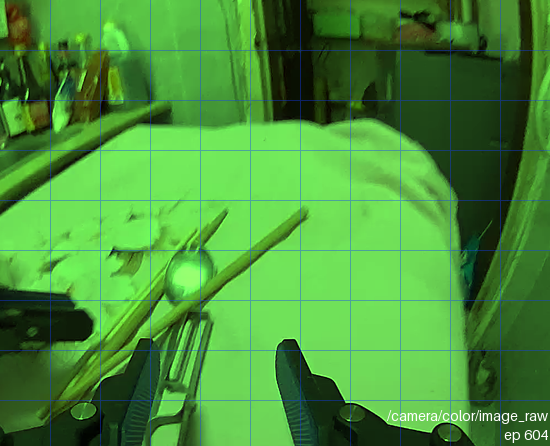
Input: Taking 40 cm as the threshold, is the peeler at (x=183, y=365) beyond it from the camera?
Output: No
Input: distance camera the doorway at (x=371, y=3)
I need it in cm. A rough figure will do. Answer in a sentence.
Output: In this image, the depth of the doorway at (x=371, y=3) is roughly 159 cm.
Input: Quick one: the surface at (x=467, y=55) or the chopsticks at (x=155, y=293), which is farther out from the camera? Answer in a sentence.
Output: For the chopsticks at (x=155, y=293) versus the surface at (x=467, y=55), the deeper object is the surface at (x=467, y=55).
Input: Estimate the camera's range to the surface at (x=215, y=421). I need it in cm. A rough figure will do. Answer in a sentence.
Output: In camera coordinates, the surface at (x=215, y=421) has a depth of 13 cm.
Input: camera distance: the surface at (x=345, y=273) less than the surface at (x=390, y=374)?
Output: No
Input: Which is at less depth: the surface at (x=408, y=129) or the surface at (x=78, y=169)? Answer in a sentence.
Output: In this photo, of the surface at (x=408, y=129) and the surface at (x=78, y=169), the one closer to the camera is the surface at (x=78, y=169).
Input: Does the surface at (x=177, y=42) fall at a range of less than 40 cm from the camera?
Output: No
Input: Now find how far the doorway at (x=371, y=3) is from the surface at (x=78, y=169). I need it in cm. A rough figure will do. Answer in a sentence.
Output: In the real scene, the surface at (x=78, y=169) and the doorway at (x=371, y=3) are separated by 187 cm, point to point.
